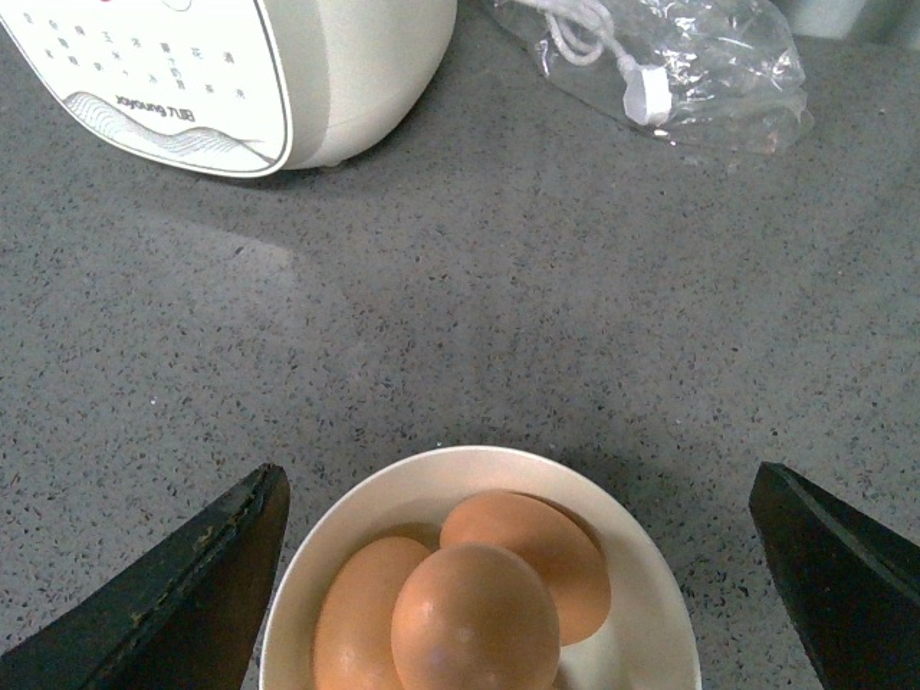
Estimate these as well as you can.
Is it accurate to tell a viewer of this photo that the egg at pixel (x=475, y=620) sits on the left side of the white appliance at pixel (x=217, y=74)? Answer in JSON.
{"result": "no"}
If the image were mirrored left to right before planning, on which side, right or left, would the white bowl at pixel (x=633, y=546) appear? Answer in JSON.
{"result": "left"}
To slide the white appliance at pixel (x=217, y=74) toward the egg at pixel (x=475, y=620), which way do I push it, right or left, from the camera's view? Answer in JSON.
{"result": "right"}
If the photo were rotated 180 degrees, which side would the white bowl at pixel (x=633, y=546) end up on, right or left? Answer in JSON.
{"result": "left"}
Would the plastic bag at pixel (x=661, y=65) be on the right or left hand side of a person looking over the camera's shoulder? Answer in JSON.
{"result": "right"}
